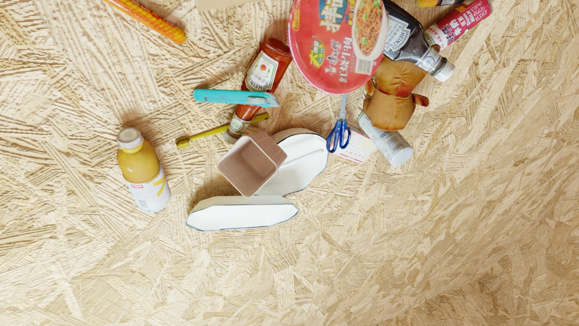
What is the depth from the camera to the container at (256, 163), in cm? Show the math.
Edges: (273, 140), (230, 184)
Real span across the view ≈ 11.7 cm
Span in pixels = √((273 - 230)² + (184 - 140)²) = 62 px
Focal length ≈ 420 px
Depth = focal length · real span / span in pixels = 420 · 11.7 / 62 = 79.3 cm
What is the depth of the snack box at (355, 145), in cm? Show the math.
Edges: (350, 130), (376, 147)
Real span across the view ≈ 7.6 cm
Span in pixels = √((376 - 350)² + (147 - 130)²) = 31 px
Depth = focal length · real span / span in pixels = 420 · 7.6 / 31 = 103.0 cm
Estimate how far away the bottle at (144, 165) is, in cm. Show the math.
Edges: (124, 128), (159, 211)
Real span across the view ≈ 16.1 cm
Span in pixels = √((159 - 124)² + (211 - 128)²) = 90 px
Depth = focal length · real span / span in pixels = 420 · 16.1 / 90 = 75.1 cm
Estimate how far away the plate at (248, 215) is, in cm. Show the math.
Edges: (188, 214), (298, 210)
Real span across the view ≈ 25.4 cm
Span in pixels = √((298 - 188)² + (214 - 210)²) = 110 px
Depth = focal length · real span / span in pixels = 420 · 25.4 / 110 = 97.0 cm
